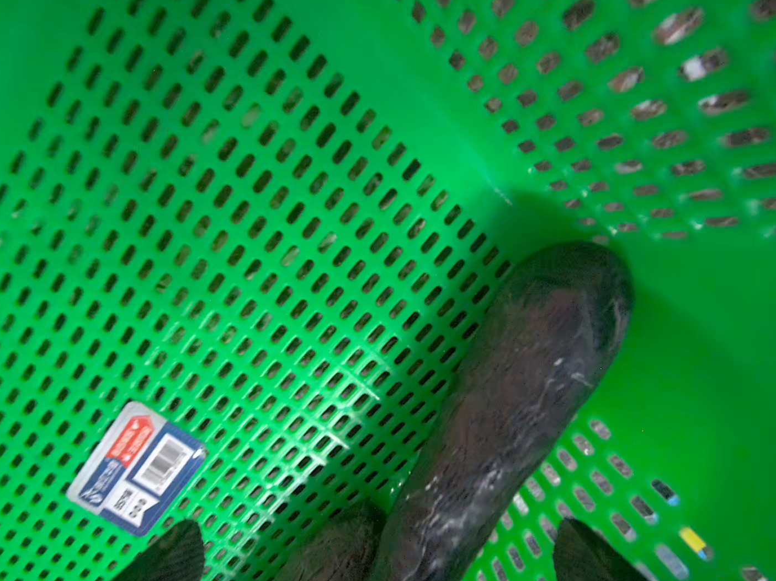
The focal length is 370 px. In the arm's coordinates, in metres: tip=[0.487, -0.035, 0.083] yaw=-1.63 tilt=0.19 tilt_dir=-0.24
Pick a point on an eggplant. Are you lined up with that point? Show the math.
Eggplant: at (547, 343)
Going straight down, the gripper lands at: (372, 417)
Offset right in the image: about 0.051 m
Offset up in the image: about 0.040 m
Image right, in the arm's axes = (cos(yaw), sin(yaw)) = (cos(-1.63), sin(-1.63)) = (-0.059, -0.998)
Image up, in the arm's axes = (-sin(yaw), cos(yaw)) = (0.998, -0.059)
Move = offset right * image right + offset up * image up = 0.051 * (-0.059, -0.998) + 0.040 * (0.998, -0.059) = (0.037, -0.053) m
New position = tip + move = (0.487, -0.035) + (0.037, -0.053) = (0.524, -0.088) m
Length of the move = sqrt(0.037^2 + (-0.053)^2) = 0.065 m
Lined up (within 0.02 m)? 0.065 >= 0.02, so no
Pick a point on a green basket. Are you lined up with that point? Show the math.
Green basket: at (201, 203)
Going straight down, the gripper lands at: (372, 417)
Offset right in the image: about -0.058 m
Offset up in the image: about 0.077 m
Image right, in the arm's axes = (cos(yaw), sin(yaw)) = (cos(-1.63), sin(-1.63)) = (-0.059, -0.998)
Image up, in the arm's axes = (-sin(yaw), cos(yaw)) = (0.998, -0.059)
Move = offset right * image right + offset up * image up = -0.058 * (-0.059, -0.998) + 0.077 * (0.998, -0.059) = (0.080, 0.053) m
New position = tip + move = (0.487, -0.035) + (0.080, 0.053) = (0.567, 0.018) m
Length of the move = sqrt(0.080^2 + 0.053^2) = 0.096 m
Lined up (within 0.02 m)? 0.096 >= 0.02, so no
